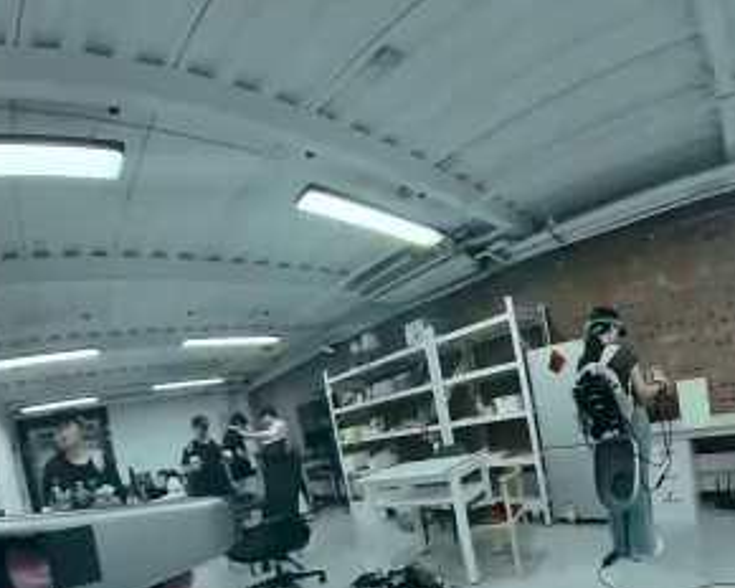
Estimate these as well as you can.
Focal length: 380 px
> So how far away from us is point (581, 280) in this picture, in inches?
123.3 in
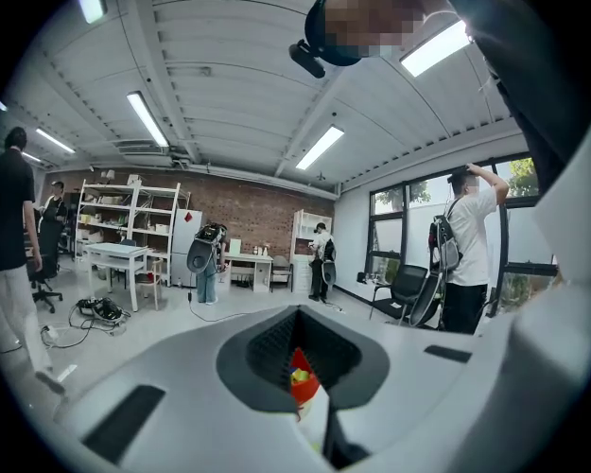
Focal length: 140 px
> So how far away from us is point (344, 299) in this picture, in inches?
109.6 in
